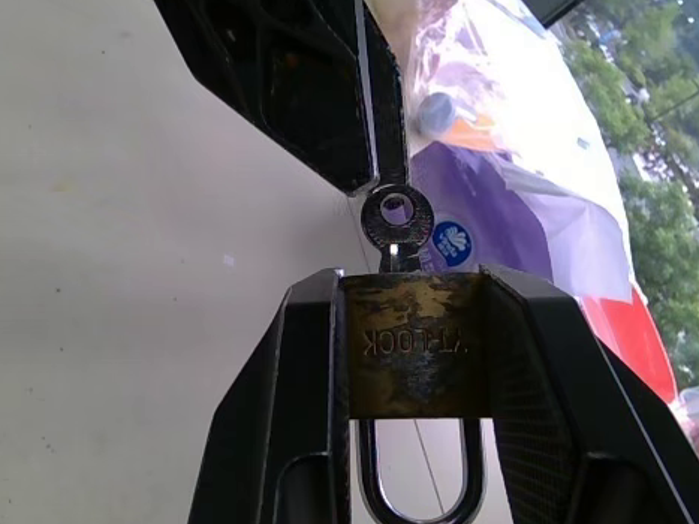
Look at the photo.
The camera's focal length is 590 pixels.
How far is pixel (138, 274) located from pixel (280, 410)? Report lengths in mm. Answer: 180 mm.
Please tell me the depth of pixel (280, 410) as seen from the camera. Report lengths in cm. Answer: 6.4 cm.
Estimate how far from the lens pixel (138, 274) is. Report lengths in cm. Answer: 22.8 cm.
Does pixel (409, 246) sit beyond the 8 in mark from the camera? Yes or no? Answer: No.
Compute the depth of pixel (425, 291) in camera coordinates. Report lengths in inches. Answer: 3.7 in.
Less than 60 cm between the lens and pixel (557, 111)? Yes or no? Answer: Yes.
